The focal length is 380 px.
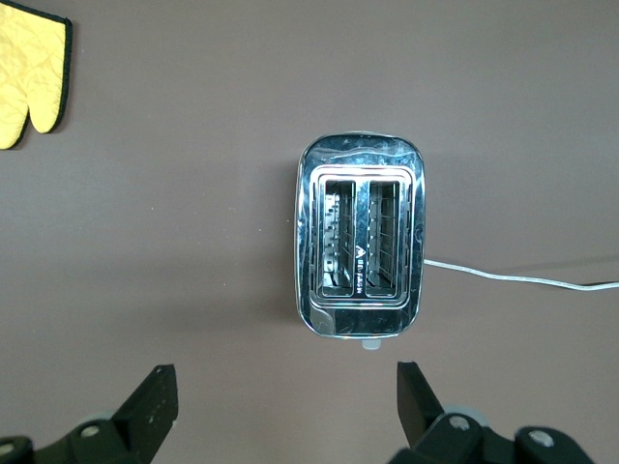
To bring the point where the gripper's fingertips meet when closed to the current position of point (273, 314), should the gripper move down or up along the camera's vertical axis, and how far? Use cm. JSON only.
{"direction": "down", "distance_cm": 7.8}

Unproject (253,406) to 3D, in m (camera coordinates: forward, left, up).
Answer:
(0.647, 0.100, -0.300)

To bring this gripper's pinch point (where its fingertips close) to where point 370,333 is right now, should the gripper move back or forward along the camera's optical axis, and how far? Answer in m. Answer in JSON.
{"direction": "forward", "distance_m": 0.294}

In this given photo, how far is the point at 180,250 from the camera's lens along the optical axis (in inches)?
24.56

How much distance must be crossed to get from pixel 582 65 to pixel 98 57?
788mm

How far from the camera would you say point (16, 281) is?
622 millimetres

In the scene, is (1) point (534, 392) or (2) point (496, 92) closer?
(2) point (496, 92)

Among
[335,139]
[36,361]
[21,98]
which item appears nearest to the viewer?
[335,139]

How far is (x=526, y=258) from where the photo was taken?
630 mm

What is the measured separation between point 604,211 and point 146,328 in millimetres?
800

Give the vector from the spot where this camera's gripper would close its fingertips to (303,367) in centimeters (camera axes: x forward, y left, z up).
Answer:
(47.8, 0.4, -17.1)

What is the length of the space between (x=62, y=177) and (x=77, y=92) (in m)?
0.141

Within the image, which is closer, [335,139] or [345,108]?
[335,139]

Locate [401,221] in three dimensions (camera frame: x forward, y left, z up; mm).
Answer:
(452, -109, 14)

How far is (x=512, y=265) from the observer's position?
63.1 cm

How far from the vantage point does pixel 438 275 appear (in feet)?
2.071

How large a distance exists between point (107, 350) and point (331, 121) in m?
0.541

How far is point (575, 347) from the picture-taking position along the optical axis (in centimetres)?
64.3

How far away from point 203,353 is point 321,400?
0.720 feet

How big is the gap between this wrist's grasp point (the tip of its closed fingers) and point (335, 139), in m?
0.325

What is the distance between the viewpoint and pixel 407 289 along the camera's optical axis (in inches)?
17.89

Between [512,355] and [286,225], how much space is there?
449 millimetres

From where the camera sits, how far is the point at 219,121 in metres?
0.609

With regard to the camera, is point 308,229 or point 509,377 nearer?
point 308,229

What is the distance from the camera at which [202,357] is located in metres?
0.639

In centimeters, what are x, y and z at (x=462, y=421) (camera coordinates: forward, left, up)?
(10.4, -4.2, -5.3)

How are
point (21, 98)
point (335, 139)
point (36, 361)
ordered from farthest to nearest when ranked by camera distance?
1. point (36, 361)
2. point (21, 98)
3. point (335, 139)
